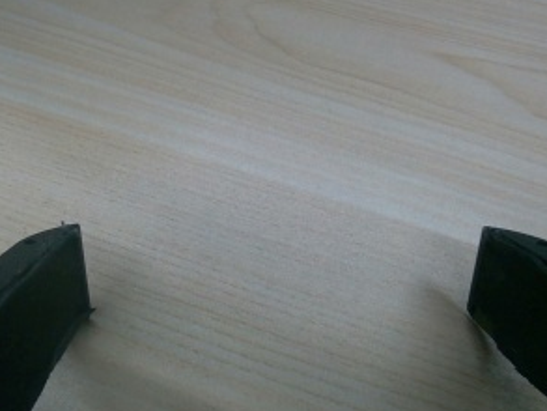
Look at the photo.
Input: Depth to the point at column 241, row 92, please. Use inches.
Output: 5.2
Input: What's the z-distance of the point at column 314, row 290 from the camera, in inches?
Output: 4.0
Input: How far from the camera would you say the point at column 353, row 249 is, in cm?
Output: 10.8
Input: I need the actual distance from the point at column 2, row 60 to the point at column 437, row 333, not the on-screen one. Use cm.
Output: 15.6
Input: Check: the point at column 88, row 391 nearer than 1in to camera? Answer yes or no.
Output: no
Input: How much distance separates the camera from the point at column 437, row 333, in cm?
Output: 9.9
